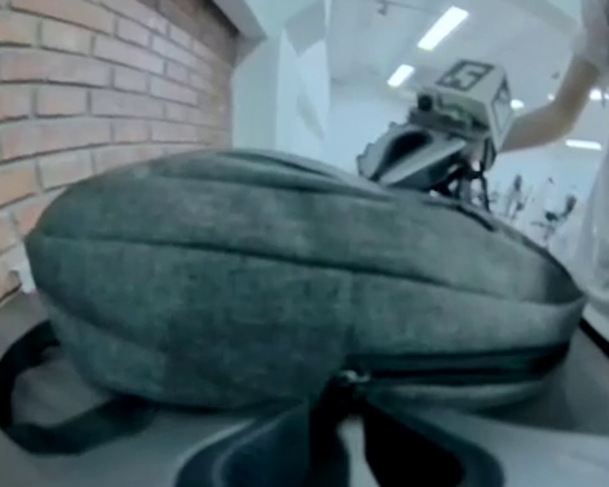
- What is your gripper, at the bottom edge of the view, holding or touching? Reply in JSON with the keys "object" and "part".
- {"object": "grey bag", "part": "area at the end of the zipper"}
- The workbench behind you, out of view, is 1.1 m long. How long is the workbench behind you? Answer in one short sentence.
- The workbench behind you is 1.1 m long.
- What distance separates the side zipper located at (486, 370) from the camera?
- 3.2 inches, roughly.
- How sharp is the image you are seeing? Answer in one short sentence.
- The image is rather soft and blurry, with little fine detail.
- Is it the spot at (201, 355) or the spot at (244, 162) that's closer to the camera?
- Going with the spot at (201, 355).
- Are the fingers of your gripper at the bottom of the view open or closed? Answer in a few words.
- Closed or nearly closed
